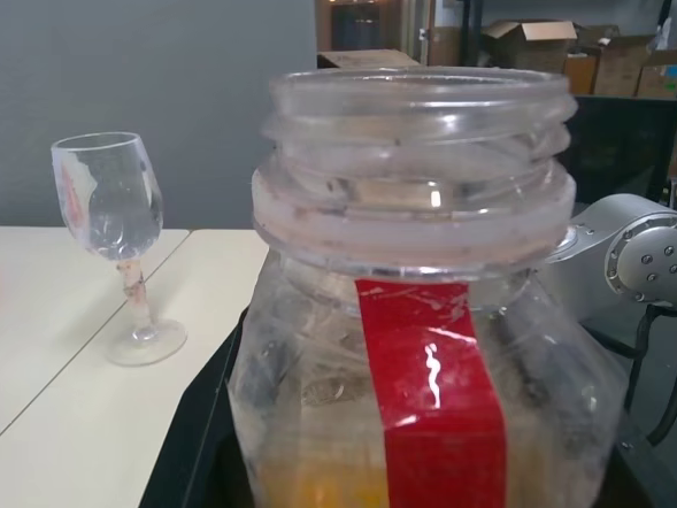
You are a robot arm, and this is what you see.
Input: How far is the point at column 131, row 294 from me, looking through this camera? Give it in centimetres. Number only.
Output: 39.2
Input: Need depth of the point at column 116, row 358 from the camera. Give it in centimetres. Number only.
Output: 38.7
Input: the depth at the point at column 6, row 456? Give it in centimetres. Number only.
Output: 29.3
